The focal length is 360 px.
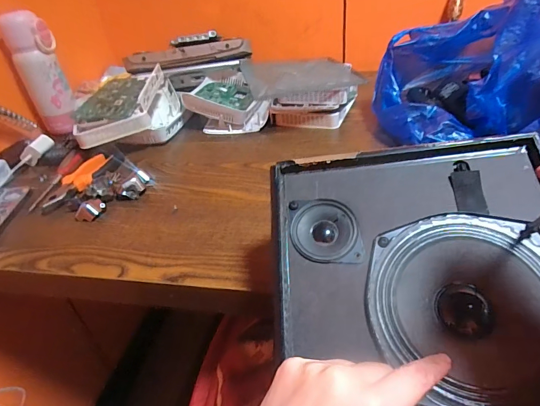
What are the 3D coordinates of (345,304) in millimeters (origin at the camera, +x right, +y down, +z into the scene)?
(53, 70, 250)

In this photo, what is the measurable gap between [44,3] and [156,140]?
1.223 ft

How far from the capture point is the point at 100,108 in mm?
562

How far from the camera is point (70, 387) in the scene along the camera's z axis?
821 millimetres

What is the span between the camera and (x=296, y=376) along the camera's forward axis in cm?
19.9

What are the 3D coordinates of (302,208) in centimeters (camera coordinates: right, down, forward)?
(2.5, 0.4, 28.4)

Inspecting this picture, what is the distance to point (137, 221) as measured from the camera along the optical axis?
448mm

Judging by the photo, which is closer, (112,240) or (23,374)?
(112,240)

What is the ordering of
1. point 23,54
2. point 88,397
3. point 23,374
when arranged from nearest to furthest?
point 23,54 < point 23,374 < point 88,397

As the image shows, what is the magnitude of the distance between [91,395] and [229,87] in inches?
32.22

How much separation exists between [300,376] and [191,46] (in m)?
0.675

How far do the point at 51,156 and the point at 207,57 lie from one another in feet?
1.115

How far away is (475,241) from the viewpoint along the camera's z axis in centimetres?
25.4

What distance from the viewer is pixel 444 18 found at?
2.357 feet

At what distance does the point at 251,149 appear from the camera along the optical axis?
0.574 m

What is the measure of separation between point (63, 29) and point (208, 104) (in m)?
0.389

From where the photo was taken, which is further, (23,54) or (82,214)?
(23,54)

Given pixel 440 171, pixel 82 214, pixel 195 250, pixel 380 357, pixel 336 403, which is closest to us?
pixel 336 403

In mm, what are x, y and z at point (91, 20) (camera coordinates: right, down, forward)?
(-390, -398, 786)

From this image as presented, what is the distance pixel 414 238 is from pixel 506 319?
0.248 feet

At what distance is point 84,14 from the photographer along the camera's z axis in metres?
0.766

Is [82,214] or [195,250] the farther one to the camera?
[82,214]

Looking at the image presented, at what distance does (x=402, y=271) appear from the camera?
0.254 metres
